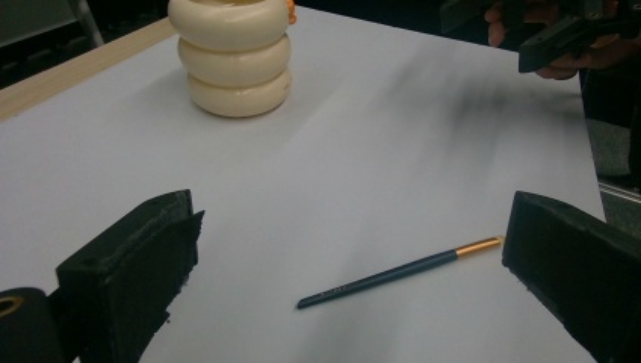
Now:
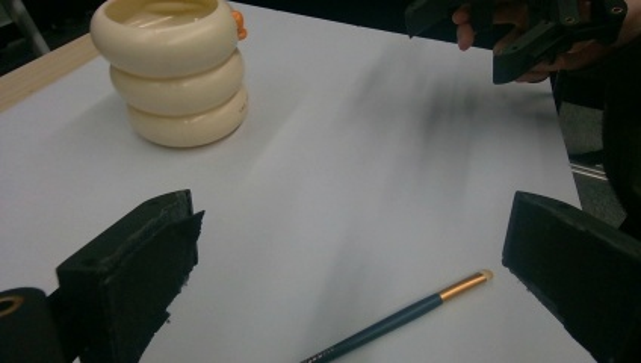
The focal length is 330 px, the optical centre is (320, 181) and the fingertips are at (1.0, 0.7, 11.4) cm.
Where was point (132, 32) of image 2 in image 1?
[203, 9]
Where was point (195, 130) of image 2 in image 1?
[245, 102]
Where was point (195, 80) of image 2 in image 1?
[250, 56]
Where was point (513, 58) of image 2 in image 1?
[538, 48]
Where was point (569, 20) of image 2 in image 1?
[593, 15]
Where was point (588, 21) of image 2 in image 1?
[613, 17]
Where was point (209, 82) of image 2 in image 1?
[261, 59]
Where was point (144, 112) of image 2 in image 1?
[203, 82]
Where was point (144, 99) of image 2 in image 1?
[204, 69]
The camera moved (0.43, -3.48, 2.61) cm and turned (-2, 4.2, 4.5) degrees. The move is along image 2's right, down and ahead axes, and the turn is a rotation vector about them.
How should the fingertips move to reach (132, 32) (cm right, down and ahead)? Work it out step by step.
Same point in image 1: (203, 9)
Lens distortion: small
With the camera's turn undone = (203, 9) rotated by (2, -4.2, -4.5) degrees = (158, 0)
Disparity in y = 0 - 32 = -32 px
Pixels from centre = 0 - 181 = -181 px
Depth = (focal length * move down - pixels from centre * move ahead) / disparity = (330 * (-3.48) - (-181) * 2.61) / (-32) = (-1148.4 - (-472.41)) / (-32) = -675.99 / (-32) = 21.1 cm
Right of the camera ≈ -12.2 cm
Down from the camera ≈ -9.7 cm
Offset = (right, down, depth) - fingertips = (-12.2, -9.7, 21.1) - (1.0, 0.7, 11.4) = (-13.2, -10.4, 9.7) cm
If I closed now, would that point be between the fingertips? no
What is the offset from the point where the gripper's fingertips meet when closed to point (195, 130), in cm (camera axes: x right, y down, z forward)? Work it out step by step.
Same point in image 1: (245, 102)
Lens distortion: small
With the camera's turn undone = (245, 102) rotated by (2, -4.2, -4.5) degrees = (212, 95)
Disparity in y = 95 - 130 = -35 px
Pixels from centre = 95 - 181 = -86 px
Depth = (focal length * move down - pixels from centre * move ahead) / disparity = (330 * (-3.48) - (-86) * 2.61) / (-35) = (-1148.4 - (-224.46)) / (-35) = -923.94 / (-35) = 26.4 cm
Right of the camera = (x - centre x) * depth / focal length = (195 - 320) * 26.4 / 330 = -10.0 cm
Down from the camera = (y - centre y) * depth / focal length = (130 - 181) * 26.4 / 330 = -4.1 cm
Offset = (right, down, depth) - fingertips = (-10.0, -4.1, 26.4) - (1.0, 0.7, 11.4) = (-11.0, -4.8, 15.0) cm
If I closed now, would that point be between the fingertips? no
